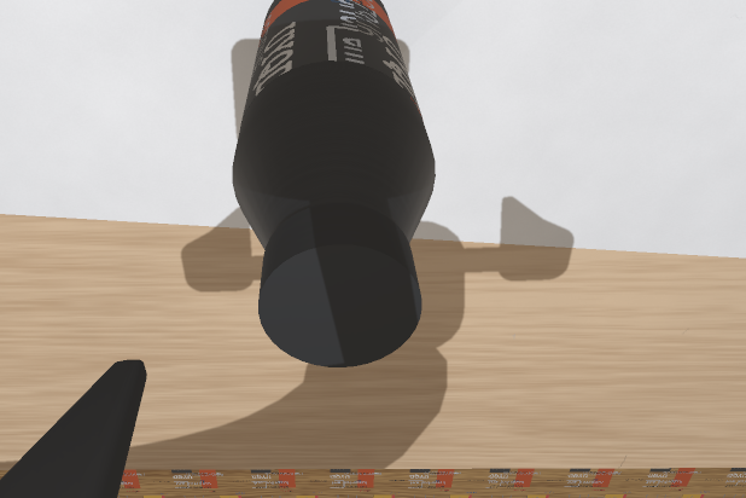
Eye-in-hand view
Q1. You're trying to reach the bottle. Move left or right?
A1. left

Q2. Along the line the hand is pointing, how far ahead of the fingertips does the bottle lie?
A2. around 3.5 centimeters

Q3. How far is the spot at (543,167) beyond where the jaws currently end, along the gripper axis?
A3. around 16.2 centimeters

Q4. How far to the side of the end effector does the spot at (543,167) lie?
A4. 7.8 centimeters to the right

Q5. What forward advance puts the fingertips level with the spot at (689,102)?
A5. around 16.2 centimeters

Q6. Is the spot at (237,187) left or right of the robot hand?
A6. left

Q7. How far forward of the tool tip is the spot at (237,187), along the tool axis?
A7. around 5.5 centimeters

